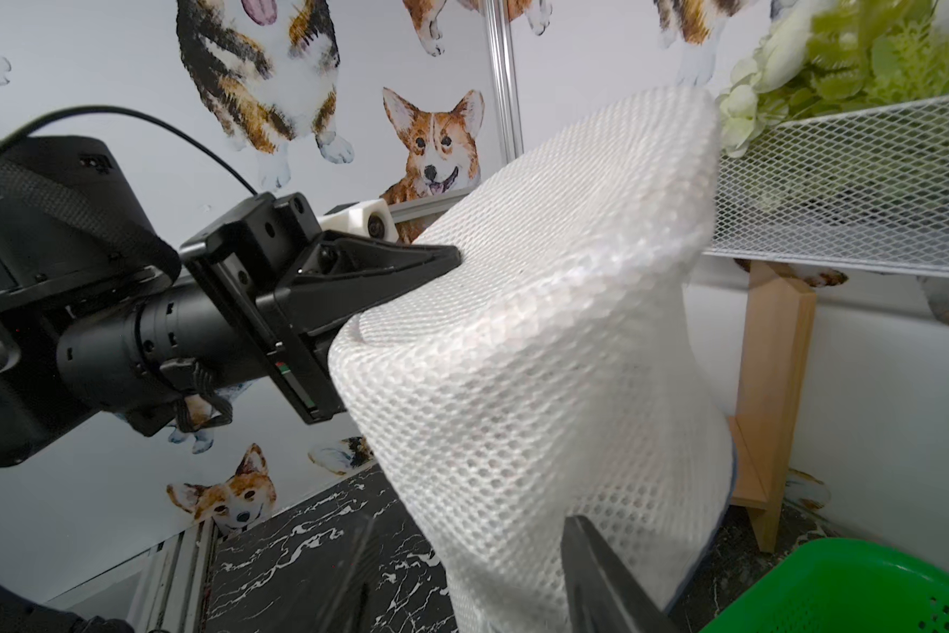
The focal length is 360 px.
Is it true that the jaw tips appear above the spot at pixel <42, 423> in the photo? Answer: no
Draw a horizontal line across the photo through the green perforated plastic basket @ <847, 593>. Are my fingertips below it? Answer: no
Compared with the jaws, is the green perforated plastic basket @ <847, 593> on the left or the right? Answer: right
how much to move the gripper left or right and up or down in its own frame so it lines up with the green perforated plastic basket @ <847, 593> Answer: right: 0.338 meters, down: 0.257 meters
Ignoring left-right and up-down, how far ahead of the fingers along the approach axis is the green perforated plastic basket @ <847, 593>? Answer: approximately 0.132 meters
